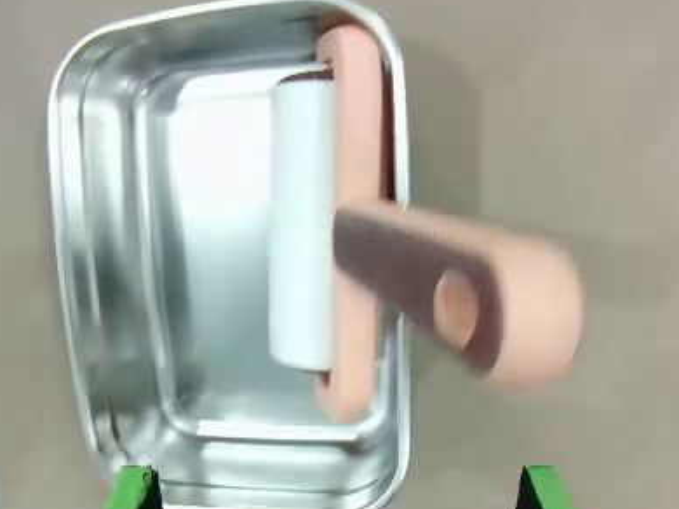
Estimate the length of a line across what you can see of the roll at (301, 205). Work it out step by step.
Physical span ≈ 10.2 cm
Endpoints: (299, 368), (303, 75)
Apparent span = √((303 − 299)² + (368 − 75)²) = 293 px
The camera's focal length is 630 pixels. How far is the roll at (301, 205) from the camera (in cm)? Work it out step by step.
Depth = focal length × physical span / apparent span = 630 × 10.2 / 293 = 21.9 cm
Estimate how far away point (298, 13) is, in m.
0.192
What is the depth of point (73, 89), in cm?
20.7
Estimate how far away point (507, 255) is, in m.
0.096
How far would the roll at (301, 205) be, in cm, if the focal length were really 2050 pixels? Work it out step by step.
Depth = focal length × physical span / apparent span = 2050 × 10.2 / 293 = 71.4 cm
